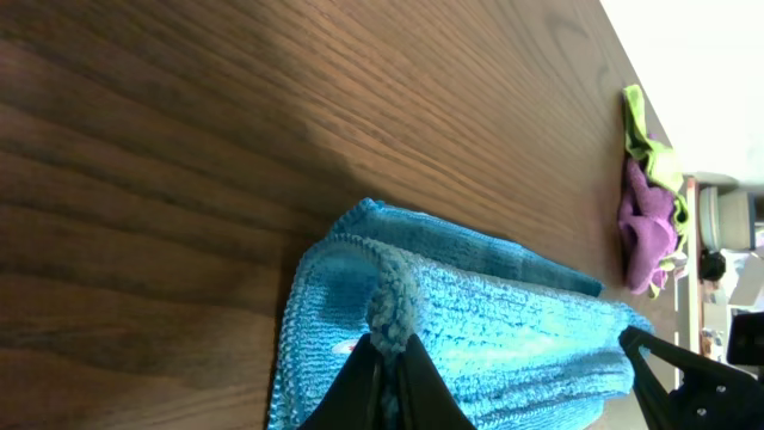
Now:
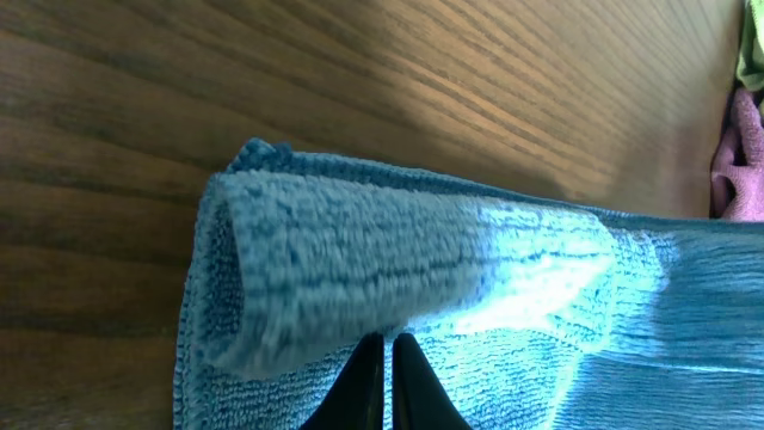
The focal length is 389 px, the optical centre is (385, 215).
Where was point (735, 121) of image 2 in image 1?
[629, 182]
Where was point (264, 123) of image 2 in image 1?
[347, 192]
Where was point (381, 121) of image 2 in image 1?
[404, 189]
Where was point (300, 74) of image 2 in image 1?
[364, 163]
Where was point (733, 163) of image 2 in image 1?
[632, 214]
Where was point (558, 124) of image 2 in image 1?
[506, 188]
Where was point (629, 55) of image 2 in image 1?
[548, 139]
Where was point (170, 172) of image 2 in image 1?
[304, 220]
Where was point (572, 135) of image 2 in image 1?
[515, 195]
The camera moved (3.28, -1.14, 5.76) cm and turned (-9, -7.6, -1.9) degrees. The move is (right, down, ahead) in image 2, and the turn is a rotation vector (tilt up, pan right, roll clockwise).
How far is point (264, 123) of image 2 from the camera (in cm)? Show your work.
Same point in image 1: (347, 192)
Lens distortion: small
With the camera's turn undone = (347, 192) rotated by (9, 7.6, 1.9) degrees = (400, 129)
Parallax in x = 400 − 264 = 136 px
Pixels from centre = 400 − 385 = 15 px
Depth = (focal length × move right − pixels from centre × move ahead) / parallax = (389 × 3.28 − 15 × 5.76) / 136 = (1275.92 − 86.4) / 136 = 1189.52 / 136 = 8.7 cm
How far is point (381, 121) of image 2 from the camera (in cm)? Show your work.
Same point in image 1: (404, 189)
Lens distortion: small
With the camera's turn undone = (404, 189) rotated by (9, 7.6, 1.9) degrees = (459, 127)
Parallax in x = 459 − 381 = 78 px
Pixels from centre = 459 − 385 = 74 px
Depth = (focal length × move right − pixels from centre × move ahead) / parallax = (389 × 3.28 − 74 × 5.76) / 78 = (1275.92 − 426.24) / 78 = 849.68 / 78 = 10.9 cm
